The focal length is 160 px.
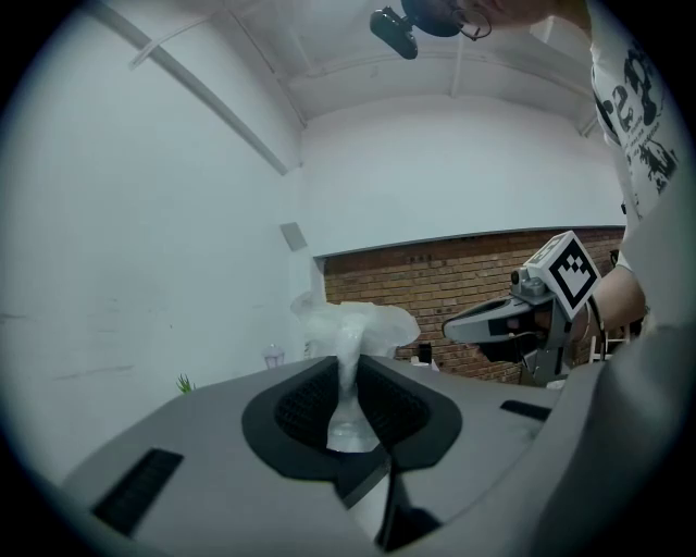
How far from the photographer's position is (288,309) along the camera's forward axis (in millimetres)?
1288

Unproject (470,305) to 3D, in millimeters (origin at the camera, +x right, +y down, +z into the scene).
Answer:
(1078, 247, 1256)

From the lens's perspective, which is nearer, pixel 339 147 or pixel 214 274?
pixel 214 274

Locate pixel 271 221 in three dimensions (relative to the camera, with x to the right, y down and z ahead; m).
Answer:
(-0.610, -0.442, 1.184)

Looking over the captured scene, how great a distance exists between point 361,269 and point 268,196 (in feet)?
3.334

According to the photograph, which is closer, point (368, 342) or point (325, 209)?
point (368, 342)

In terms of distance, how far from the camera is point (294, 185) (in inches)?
51.05

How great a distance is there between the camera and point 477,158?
3.792ft

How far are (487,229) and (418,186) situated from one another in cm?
70.4

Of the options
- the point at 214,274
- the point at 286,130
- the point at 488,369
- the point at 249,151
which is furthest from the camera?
the point at 286,130

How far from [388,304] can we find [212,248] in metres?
1.349

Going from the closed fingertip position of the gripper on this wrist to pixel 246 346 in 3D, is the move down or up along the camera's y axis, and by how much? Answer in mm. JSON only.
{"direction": "down", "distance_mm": 356}

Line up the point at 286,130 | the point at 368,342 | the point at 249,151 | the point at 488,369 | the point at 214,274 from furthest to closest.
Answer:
the point at 286,130
the point at 488,369
the point at 249,151
the point at 214,274
the point at 368,342

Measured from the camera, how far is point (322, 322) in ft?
0.370

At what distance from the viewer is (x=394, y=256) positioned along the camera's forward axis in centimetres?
145.8

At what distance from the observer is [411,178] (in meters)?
1.289

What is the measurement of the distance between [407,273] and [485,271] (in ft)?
2.440

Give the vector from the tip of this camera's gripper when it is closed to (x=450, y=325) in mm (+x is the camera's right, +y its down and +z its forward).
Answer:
(119, 7, 72)

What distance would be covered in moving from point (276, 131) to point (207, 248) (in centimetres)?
129.8

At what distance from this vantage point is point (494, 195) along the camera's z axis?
3.637 ft

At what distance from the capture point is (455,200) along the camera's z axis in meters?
1.191

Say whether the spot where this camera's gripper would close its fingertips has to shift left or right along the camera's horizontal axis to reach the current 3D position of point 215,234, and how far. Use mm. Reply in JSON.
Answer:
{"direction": "left", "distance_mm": 722}

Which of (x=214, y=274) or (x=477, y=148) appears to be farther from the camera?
(x=477, y=148)

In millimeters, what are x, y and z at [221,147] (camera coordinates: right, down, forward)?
(-787, -805, 697)

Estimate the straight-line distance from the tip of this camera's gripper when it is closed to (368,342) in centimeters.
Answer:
0.9

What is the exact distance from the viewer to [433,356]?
129.4 cm

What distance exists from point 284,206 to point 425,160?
1.369 meters
